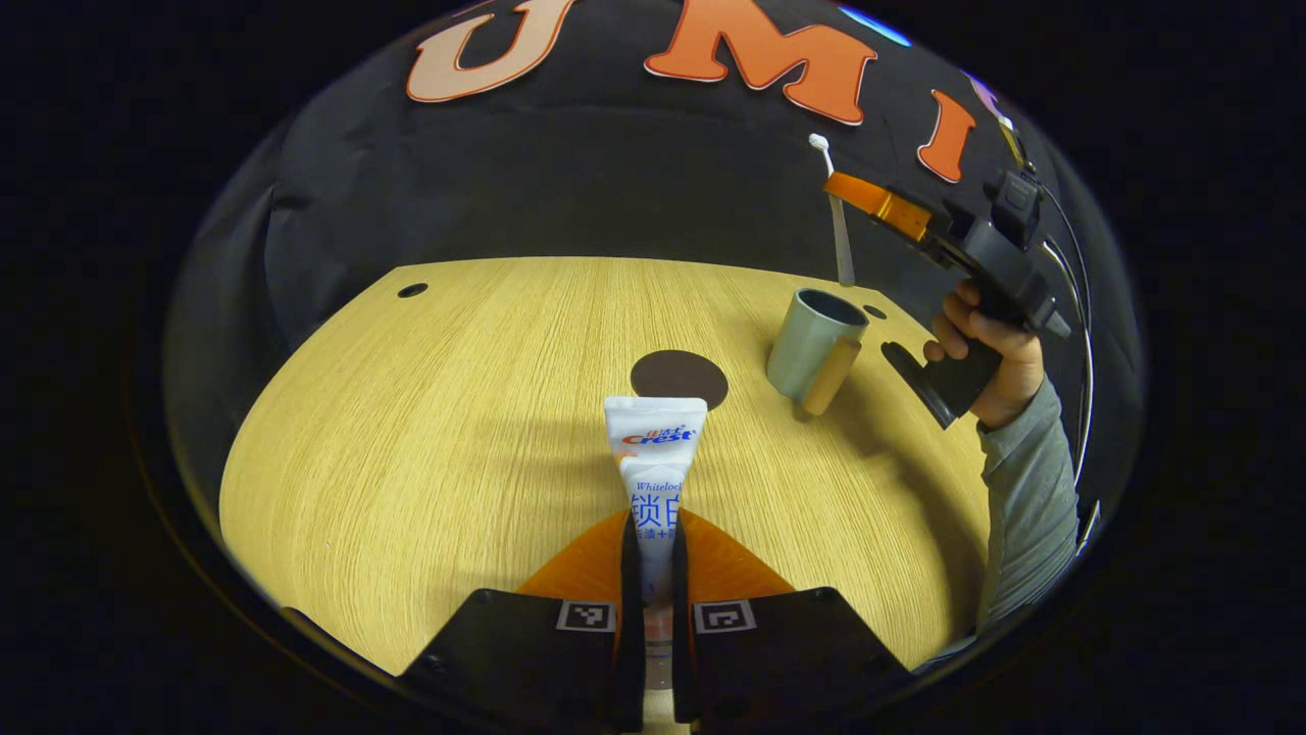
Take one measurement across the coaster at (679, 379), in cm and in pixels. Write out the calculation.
Actual span: about 9.7 cm
Edge pixels: (632, 368), (729, 386)
Apparent span = sqrt((729 - 632)^2 + (386 - 368)^2) = 99 px
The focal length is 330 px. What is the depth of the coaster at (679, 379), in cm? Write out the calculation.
Depth = focal length * actual span / apparent span = 330 * 9.7 / 99 = 32.3 cm
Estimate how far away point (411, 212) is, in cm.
45.1
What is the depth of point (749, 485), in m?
0.227
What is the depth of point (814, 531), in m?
0.195
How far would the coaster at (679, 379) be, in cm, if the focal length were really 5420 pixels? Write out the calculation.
Depth = focal length * actual span / apparent span = 5420 * 9.7 / 99 = 531.1 cm
